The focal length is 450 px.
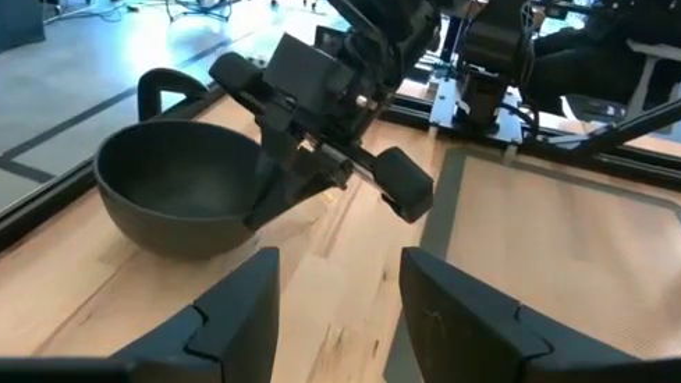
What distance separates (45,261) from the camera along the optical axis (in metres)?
0.351

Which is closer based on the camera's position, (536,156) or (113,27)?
(536,156)

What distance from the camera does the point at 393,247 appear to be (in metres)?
0.437

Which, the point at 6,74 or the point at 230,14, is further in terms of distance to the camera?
the point at 230,14

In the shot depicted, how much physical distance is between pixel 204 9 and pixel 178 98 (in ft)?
12.726

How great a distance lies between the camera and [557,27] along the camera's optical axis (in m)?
2.168

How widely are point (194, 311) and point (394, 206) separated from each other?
25.5 centimetres

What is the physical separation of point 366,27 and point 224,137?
183 millimetres

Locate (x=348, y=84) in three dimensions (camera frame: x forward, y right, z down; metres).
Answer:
(0.299, 0.005, -0.071)

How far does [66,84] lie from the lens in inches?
101.26

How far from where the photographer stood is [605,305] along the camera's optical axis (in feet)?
1.360

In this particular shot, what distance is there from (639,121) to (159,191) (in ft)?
1.918

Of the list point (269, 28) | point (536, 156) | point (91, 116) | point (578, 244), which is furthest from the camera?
point (269, 28)

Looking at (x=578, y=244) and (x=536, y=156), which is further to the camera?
(x=536, y=156)

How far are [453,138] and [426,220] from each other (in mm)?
220

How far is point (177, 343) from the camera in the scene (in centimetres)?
6.0

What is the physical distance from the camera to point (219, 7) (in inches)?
164.98

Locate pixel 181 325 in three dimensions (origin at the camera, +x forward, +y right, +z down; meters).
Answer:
(0.065, -0.024, 0.020)

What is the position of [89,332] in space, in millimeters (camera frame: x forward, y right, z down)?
(305, -178, 100)

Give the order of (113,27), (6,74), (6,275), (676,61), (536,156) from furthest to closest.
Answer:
(113,27) → (6,74) → (676,61) → (536,156) → (6,275)

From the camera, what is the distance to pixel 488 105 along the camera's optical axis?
2.090 ft

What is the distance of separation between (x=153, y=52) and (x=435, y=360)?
3.546 metres

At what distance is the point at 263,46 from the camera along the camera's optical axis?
11.735 ft
